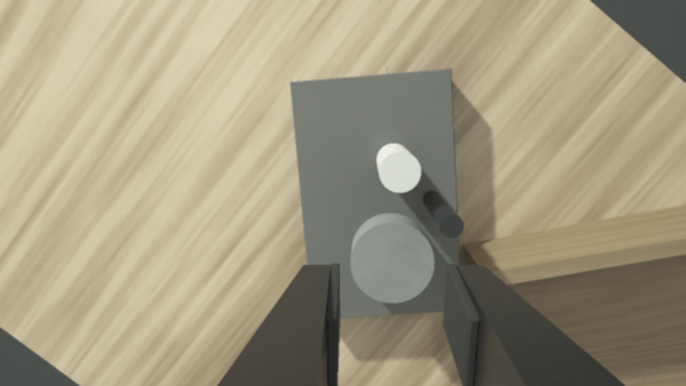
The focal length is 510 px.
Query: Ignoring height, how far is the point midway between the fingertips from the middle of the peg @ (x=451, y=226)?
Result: 0.022 m
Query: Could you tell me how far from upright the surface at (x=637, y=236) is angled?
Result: 0 deg
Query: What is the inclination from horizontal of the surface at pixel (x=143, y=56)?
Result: 0 deg
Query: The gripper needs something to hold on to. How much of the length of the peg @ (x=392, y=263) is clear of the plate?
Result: 0.018 m
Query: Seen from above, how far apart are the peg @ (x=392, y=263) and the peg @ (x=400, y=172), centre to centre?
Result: 0.039 m
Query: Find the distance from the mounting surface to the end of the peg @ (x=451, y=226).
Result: 0.051 m
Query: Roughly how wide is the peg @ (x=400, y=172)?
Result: 0.014 m
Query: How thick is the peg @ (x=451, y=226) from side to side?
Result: 0.008 m
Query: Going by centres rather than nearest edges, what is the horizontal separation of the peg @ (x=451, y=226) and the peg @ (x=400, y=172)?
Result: 0.023 m
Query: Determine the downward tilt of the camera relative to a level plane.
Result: 80 deg
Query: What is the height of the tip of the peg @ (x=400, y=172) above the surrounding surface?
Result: 0.041 m
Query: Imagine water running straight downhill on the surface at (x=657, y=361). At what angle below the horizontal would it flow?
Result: 0 deg
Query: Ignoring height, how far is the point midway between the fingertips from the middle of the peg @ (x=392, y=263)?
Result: 0.017 m
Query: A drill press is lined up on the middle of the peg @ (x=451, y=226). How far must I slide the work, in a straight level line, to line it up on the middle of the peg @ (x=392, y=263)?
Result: 0.028 m
